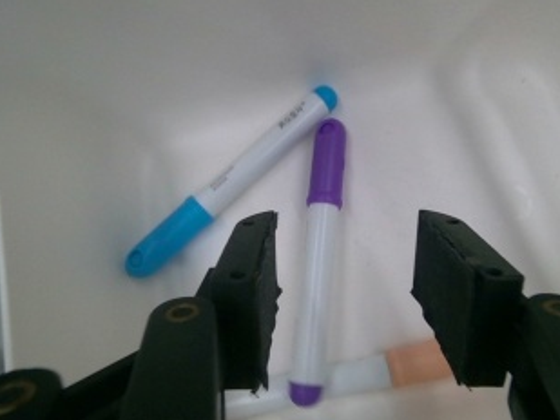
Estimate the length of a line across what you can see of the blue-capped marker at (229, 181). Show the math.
Real size ≈ 13.4 cm
Edges: (129, 274), (331, 89)
Size in the image = √((331 − 129)² + (274 − 89)²) = 274 px
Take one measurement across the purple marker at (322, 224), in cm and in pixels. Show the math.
Real size ≈ 14.1 cm
Edges: (305, 406), (332, 120)
Size in the image = √((332 − 305)² + (406 − 120)²) = 287 px
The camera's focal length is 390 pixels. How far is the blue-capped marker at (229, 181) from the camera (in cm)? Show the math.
Depth = focal length × real size / size in the image = 390 × 13.4 / 274 = 19.1 cm
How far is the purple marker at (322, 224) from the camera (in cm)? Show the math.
Depth = focal length × real size / size in the image = 390 × 14.1 / 287 = 19.2 cm
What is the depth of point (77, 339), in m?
0.151
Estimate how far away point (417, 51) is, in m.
0.187
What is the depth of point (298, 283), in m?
0.198
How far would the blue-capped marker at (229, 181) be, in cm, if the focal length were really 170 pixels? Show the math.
Depth = focal length × real size / size in the image = 170 × 13.4 / 274 = 8.3 cm
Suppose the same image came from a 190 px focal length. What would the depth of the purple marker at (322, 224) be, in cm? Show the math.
Depth = focal length × real size / size in the image = 190 × 14.1 / 287 = 9.3 cm
